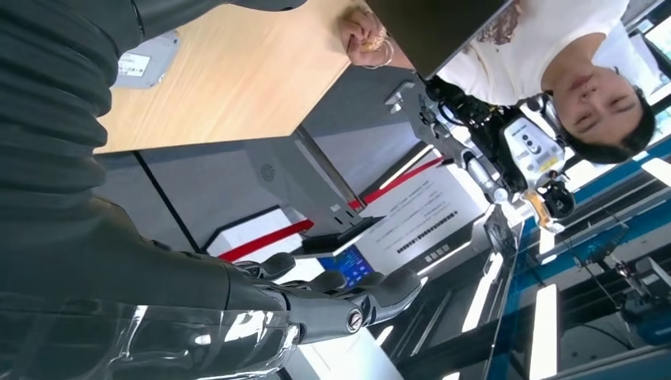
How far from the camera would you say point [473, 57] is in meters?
0.86 meters
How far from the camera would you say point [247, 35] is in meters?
0.48 meters
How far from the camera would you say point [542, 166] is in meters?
1.86 meters
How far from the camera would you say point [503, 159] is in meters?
1.98 meters
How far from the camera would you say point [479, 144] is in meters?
2.07 meters
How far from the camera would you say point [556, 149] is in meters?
1.86 meters
